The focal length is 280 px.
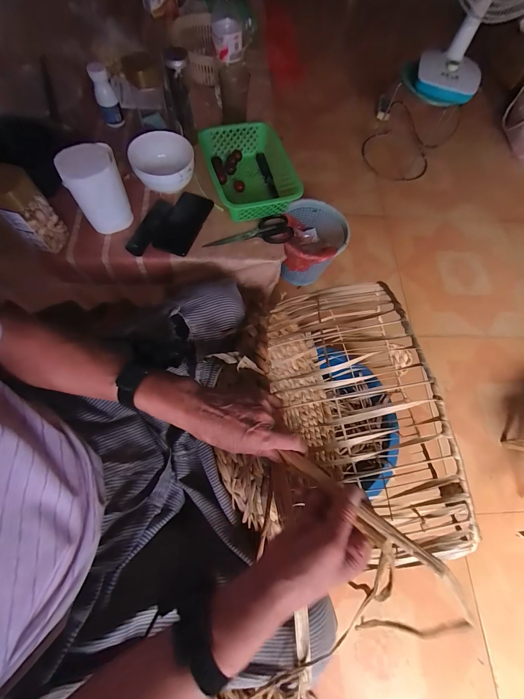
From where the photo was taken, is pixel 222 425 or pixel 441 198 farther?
pixel 441 198

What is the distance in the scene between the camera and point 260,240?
62.5cm

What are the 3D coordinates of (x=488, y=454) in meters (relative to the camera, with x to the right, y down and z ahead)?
(0.759, 0.353, 0.946)

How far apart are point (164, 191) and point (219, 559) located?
0.708m

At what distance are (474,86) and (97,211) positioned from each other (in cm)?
138.6

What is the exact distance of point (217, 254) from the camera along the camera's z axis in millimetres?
607

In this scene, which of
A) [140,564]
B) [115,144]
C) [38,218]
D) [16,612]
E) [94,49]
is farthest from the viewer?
[94,49]

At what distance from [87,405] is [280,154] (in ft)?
2.349

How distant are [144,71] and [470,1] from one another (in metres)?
1.112

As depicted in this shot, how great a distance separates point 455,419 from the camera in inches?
39.63

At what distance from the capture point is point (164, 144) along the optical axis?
626 mm

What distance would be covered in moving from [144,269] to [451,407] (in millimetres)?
1100

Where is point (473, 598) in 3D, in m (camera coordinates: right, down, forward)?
(0.573, 0.674, 0.765)

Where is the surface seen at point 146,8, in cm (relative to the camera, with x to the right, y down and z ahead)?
(-35.5, -104.4, 86.4)

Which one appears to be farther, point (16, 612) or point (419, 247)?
point (419, 247)

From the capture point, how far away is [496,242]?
125.2 centimetres

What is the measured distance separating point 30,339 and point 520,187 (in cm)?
203.0

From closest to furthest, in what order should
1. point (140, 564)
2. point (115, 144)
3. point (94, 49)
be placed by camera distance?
point (140, 564)
point (115, 144)
point (94, 49)

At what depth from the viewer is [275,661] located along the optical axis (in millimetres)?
339

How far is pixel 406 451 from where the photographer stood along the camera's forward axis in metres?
0.742

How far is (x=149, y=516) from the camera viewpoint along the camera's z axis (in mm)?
410

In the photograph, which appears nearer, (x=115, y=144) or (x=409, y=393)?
(x=115, y=144)

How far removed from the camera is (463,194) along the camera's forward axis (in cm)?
132.9
